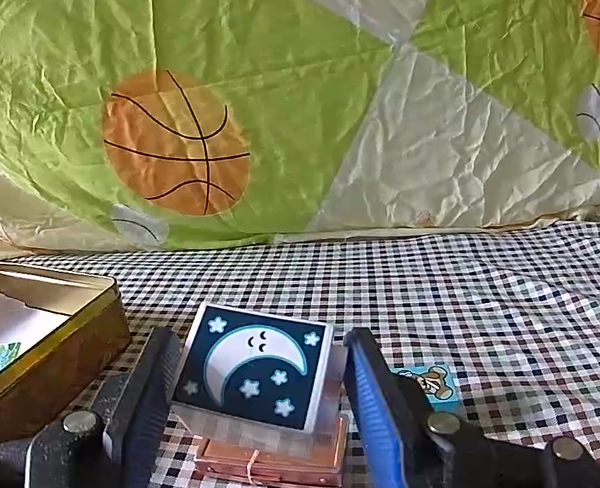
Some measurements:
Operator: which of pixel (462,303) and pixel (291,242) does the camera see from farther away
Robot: pixel (291,242)
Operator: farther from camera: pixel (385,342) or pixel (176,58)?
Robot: pixel (176,58)
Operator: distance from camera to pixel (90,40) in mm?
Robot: 374 mm
